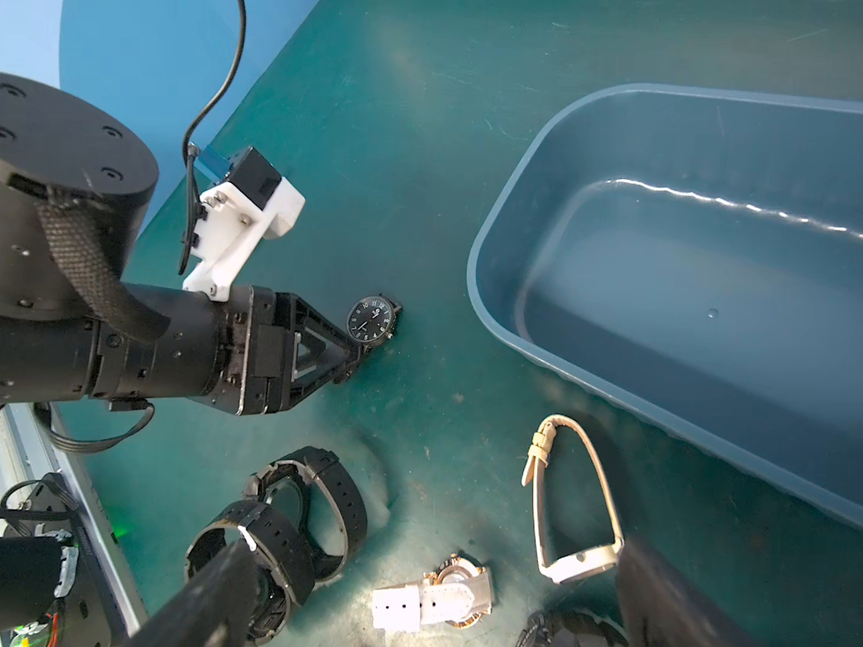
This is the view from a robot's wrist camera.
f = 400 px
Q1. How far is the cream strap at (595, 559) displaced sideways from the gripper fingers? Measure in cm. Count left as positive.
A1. -7.9

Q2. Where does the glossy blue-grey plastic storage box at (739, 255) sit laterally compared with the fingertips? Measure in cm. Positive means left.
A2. -18.5

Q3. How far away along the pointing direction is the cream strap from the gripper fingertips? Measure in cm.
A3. 6.4

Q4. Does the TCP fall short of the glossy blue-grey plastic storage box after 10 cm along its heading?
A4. yes

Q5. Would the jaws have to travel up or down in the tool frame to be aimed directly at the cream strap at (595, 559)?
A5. down

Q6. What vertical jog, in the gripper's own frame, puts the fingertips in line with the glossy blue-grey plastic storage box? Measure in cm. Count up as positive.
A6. +2.6

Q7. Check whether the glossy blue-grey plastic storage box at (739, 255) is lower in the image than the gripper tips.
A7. no

